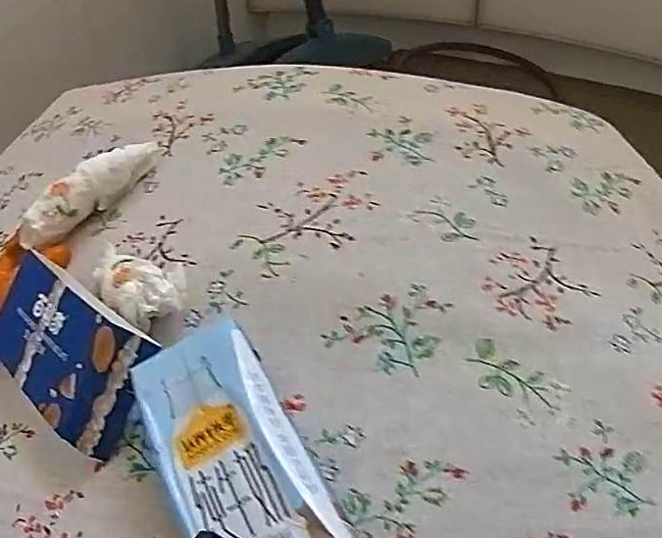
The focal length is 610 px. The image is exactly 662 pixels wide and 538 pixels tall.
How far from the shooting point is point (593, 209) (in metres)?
0.309

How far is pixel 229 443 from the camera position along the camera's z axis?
206mm

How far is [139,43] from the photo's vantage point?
0.764m

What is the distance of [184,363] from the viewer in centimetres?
23.4

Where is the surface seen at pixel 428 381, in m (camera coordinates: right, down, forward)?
(0.040, 0.047, 0.249)

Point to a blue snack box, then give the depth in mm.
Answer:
(67, 360), 247 mm

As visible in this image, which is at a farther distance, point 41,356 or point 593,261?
point 593,261

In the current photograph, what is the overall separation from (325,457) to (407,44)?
2.822ft

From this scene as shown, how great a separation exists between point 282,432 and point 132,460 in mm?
82

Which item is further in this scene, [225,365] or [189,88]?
[189,88]

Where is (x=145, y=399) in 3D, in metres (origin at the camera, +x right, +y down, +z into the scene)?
(-0.074, 0.047, 0.226)

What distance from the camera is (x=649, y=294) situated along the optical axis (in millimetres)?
273

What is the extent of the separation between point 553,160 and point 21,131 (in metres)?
0.572

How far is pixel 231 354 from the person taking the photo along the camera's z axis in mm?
230

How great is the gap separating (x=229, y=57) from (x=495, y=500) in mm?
787

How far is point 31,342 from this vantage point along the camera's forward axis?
0.859 ft

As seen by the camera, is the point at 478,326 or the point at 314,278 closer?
the point at 478,326

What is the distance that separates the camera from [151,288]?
276 mm
